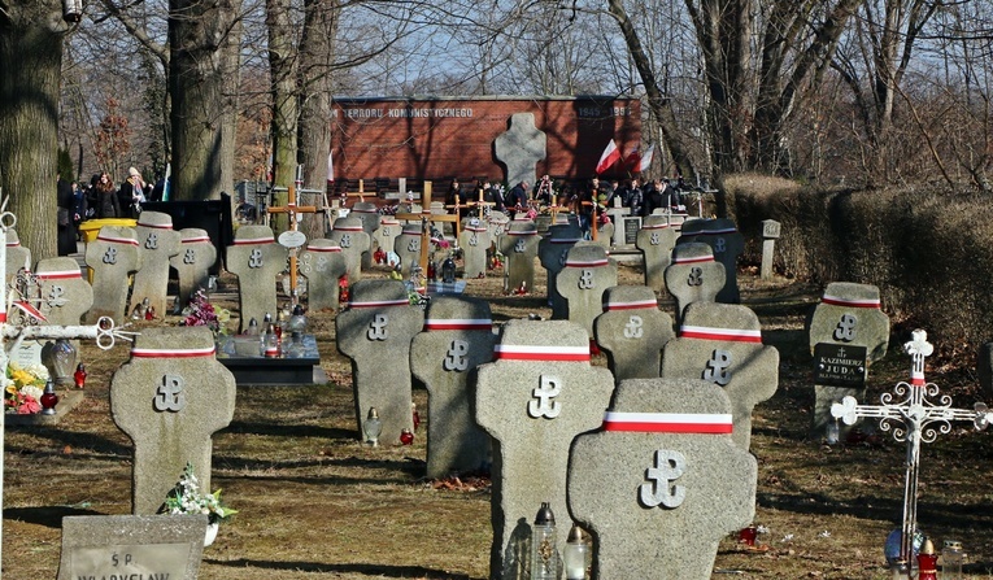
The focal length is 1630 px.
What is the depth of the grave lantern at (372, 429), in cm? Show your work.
Edges: (374, 407), (370, 445)
True span: about 32.5 cm
Span in pixels = sqrt((374 - 370)^2 + (445 - 407)^2) = 38 px
Distance from the camera = focal length * true span / span in pixels = 1630 * 32.5 / 38 = 1394.1 cm
